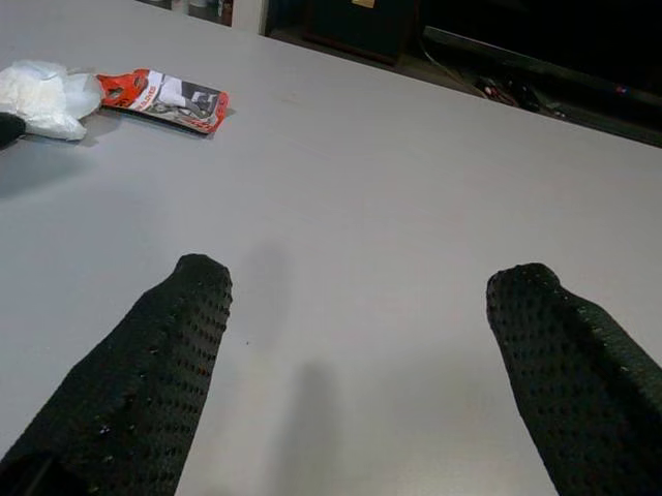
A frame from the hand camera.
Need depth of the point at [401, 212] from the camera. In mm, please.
294 mm
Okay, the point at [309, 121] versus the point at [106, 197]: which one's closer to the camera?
the point at [106, 197]
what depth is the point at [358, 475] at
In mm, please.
149 mm
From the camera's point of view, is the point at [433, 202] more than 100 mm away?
yes
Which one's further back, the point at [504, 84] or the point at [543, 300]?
the point at [504, 84]
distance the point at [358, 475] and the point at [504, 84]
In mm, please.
1154 mm
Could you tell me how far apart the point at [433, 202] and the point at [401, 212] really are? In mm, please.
38 mm
